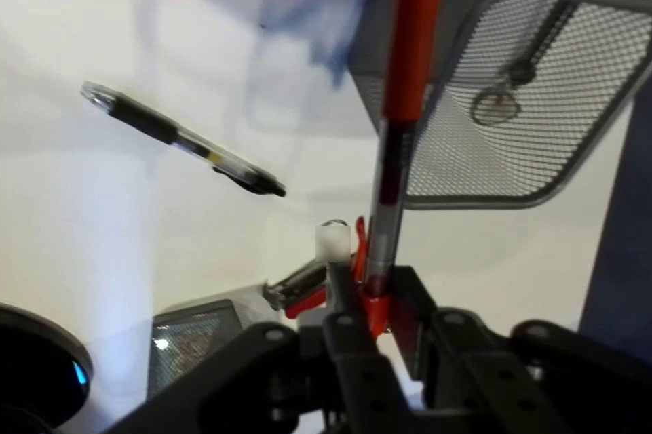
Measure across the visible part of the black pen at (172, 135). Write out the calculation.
Actual size ≈ 14.0 cm
Edges: (82, 86), (284, 195)
Size in the image = sqrt((284 - 82)^2 + (195 - 86)^2) = 230 px
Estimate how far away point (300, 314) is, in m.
0.395
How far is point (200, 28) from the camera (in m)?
0.258
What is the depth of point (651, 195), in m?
0.750
